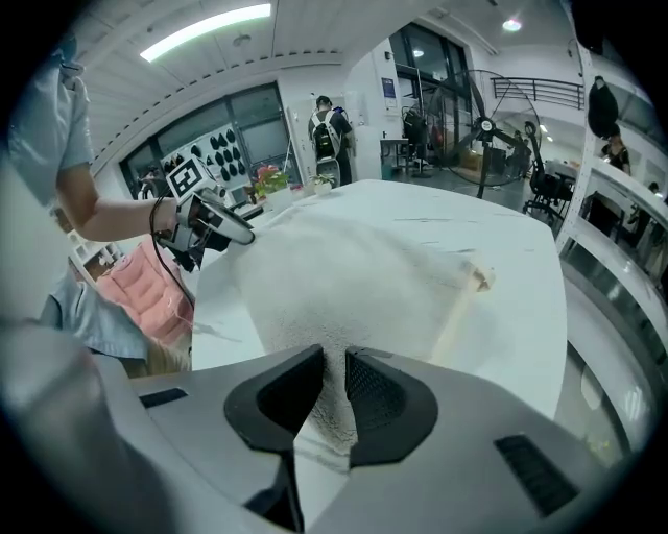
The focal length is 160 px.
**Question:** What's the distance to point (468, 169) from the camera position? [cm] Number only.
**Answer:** 321.3

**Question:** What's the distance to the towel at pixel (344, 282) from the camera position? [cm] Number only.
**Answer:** 18.3

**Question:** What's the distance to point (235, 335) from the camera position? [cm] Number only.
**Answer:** 14.9

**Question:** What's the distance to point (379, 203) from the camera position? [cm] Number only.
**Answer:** 38.5

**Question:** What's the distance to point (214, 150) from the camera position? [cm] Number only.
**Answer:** 207.4

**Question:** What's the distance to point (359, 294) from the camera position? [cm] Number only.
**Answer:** 16.6

